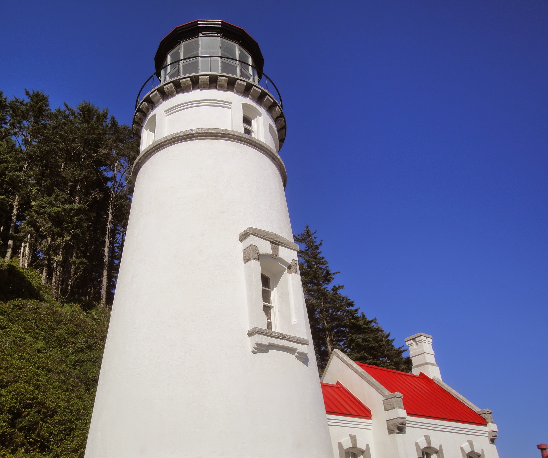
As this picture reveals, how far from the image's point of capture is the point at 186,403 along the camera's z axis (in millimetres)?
6098

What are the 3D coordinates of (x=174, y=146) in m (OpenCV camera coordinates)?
(-2.28, -1.89, 9.42)

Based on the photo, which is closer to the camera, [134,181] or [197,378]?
[197,378]

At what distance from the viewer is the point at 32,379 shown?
12.7 m

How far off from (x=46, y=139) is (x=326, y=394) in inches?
945

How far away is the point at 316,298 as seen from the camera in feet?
108

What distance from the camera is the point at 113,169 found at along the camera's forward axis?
28969mm

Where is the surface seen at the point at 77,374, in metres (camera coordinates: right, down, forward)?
(-7.25, 5.39, 15.23)

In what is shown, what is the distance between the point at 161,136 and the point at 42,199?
16.4m

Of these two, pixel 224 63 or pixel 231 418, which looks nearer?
pixel 231 418

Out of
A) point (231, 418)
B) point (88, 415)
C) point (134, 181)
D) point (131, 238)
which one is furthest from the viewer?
point (88, 415)

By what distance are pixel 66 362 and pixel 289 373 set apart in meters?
12.6

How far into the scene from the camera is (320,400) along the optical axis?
23.9ft

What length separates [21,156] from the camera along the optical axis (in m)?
25.8

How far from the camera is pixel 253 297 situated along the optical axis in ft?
23.0

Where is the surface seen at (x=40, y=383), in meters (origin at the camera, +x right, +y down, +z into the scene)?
(-7.28, 4.81, 12.84)

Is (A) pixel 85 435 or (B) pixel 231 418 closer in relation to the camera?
(B) pixel 231 418

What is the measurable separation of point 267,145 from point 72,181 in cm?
2046

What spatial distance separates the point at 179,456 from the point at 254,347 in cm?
183

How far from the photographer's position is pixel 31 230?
22.1 metres

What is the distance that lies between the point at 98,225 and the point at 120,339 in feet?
83.2

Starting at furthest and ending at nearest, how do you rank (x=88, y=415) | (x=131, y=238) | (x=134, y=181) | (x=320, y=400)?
(x=88, y=415) > (x=134, y=181) > (x=131, y=238) > (x=320, y=400)

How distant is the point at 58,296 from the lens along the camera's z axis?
22.6m
